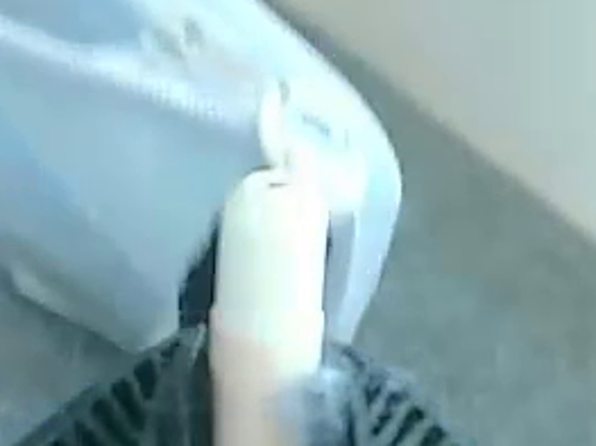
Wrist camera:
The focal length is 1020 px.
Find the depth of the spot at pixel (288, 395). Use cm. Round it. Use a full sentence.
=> The distance between the lens and the spot at pixel (288, 395) is 12 centimetres.
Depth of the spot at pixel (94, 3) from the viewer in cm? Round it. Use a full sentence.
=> The distance between the lens and the spot at pixel (94, 3) is 18 centimetres.
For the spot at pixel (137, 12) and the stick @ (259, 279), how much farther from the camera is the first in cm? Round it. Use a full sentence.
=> Depth-wise, the spot at pixel (137, 12) exceeds the stick @ (259, 279) by 6 centimetres.
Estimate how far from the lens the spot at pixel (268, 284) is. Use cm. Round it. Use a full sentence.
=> From the look of it, the spot at pixel (268, 284) is 12 centimetres from the camera.
